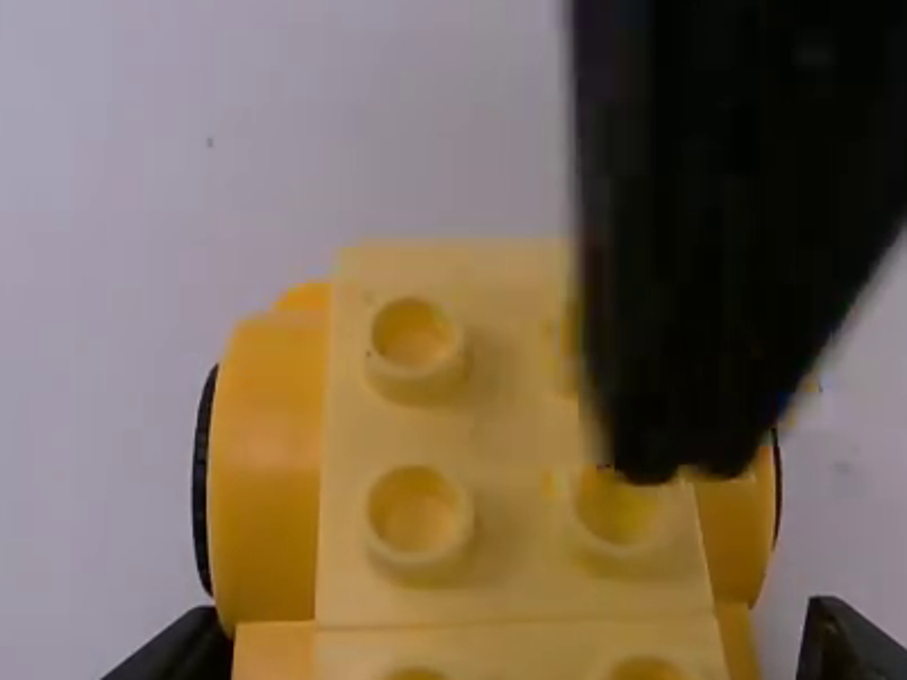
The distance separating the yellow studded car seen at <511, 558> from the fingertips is 0.033m.
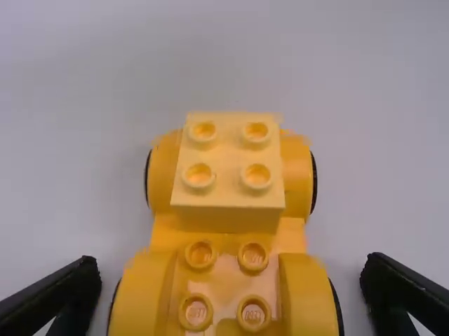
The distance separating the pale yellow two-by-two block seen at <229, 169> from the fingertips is 0.037m.
